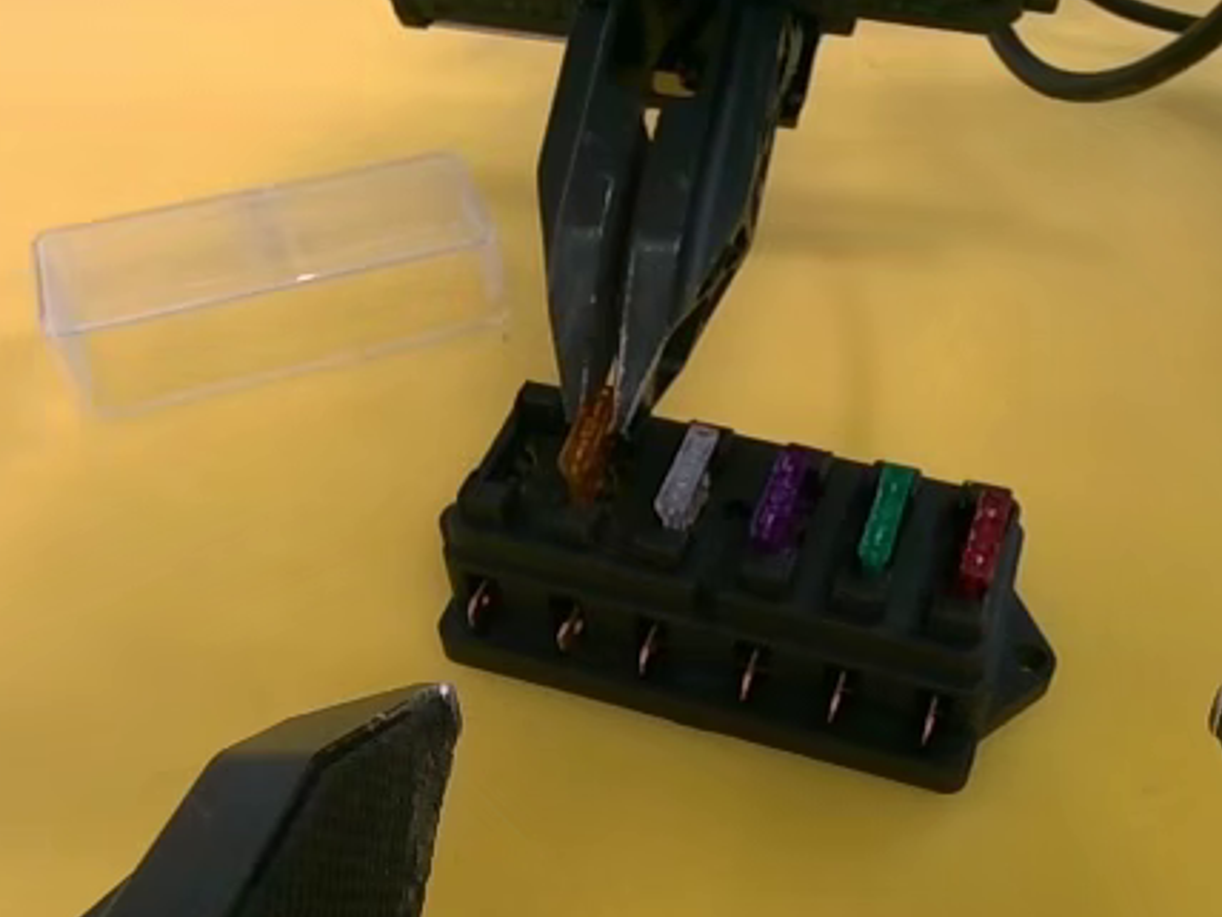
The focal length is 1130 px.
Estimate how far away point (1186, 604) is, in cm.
20.3
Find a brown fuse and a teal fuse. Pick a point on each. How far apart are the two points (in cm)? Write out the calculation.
Brown fuse: pixel (589, 441), depth ≈ 16.8 cm
Teal fuse: pixel (892, 478), depth ≈ 17.5 cm
Difference in the image plane ≈ 4.6 cm
Depth difference = 17.5 − 16.8 = 0.7 cm
Total distance = √(difference in the image plane² + depth difference²) = √(4.6² + 0.7²) = 4.7 cm
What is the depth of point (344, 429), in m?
0.222
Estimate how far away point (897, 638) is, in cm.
16.4
